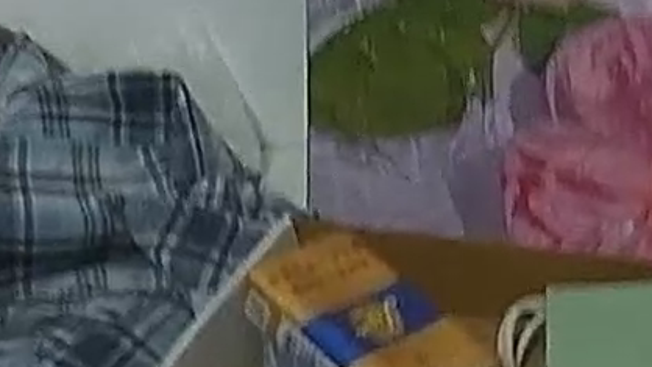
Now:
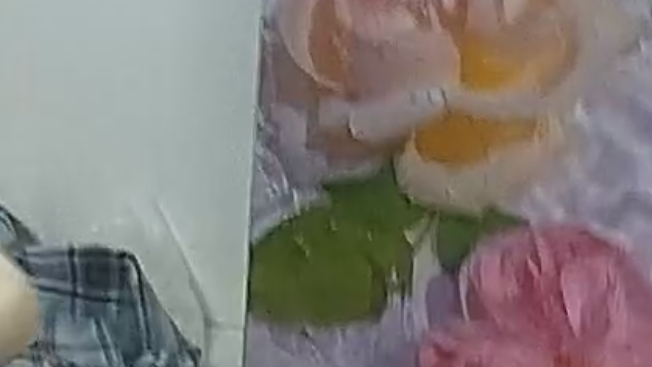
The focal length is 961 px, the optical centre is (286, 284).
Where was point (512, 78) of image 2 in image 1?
out of view
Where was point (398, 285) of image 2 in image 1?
[477, 88]
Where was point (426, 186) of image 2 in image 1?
out of view
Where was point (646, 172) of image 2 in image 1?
out of view
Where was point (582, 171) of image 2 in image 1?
out of view
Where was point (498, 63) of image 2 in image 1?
out of view
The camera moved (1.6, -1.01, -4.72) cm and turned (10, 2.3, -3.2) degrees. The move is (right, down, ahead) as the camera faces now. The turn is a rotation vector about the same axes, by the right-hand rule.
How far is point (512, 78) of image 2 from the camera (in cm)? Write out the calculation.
In image 1: out of view, so can't triangulate
Estimated depth ≈ 44.7 cm
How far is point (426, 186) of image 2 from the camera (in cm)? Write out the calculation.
In image 1: out of view, so can't triangulate
Estimated depth ≈ 47.8 cm
